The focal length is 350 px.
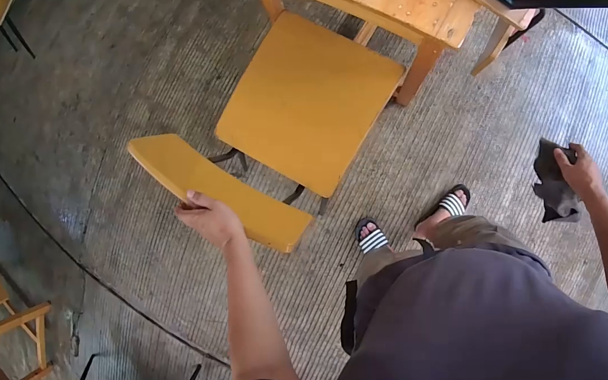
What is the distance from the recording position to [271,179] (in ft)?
4.526

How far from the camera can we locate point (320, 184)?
95.1 centimetres

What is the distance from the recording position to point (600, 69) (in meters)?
1.172

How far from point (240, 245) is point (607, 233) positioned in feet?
1.898

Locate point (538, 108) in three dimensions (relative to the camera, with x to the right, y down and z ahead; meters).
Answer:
(0.988, -0.365, 1.218)

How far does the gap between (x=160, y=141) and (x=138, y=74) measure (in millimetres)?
1090

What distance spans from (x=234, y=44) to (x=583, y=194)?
1.419 m

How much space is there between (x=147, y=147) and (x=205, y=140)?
0.816m

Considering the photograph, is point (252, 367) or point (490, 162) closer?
point (252, 367)

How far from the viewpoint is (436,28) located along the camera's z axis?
2.019 ft

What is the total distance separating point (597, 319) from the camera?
0.643 ft

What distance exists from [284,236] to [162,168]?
0.275 m

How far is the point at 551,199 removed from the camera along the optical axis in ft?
1.878

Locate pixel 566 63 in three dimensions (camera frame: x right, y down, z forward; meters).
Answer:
(1.179, -0.617, 1.197)

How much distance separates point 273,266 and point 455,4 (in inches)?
46.38

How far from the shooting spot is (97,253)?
1.575m

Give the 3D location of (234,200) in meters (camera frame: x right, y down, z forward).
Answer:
(-0.142, 0.020, 0.691)

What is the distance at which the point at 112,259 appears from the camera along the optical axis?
1.560 metres

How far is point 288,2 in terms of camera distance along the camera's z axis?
1.437 m
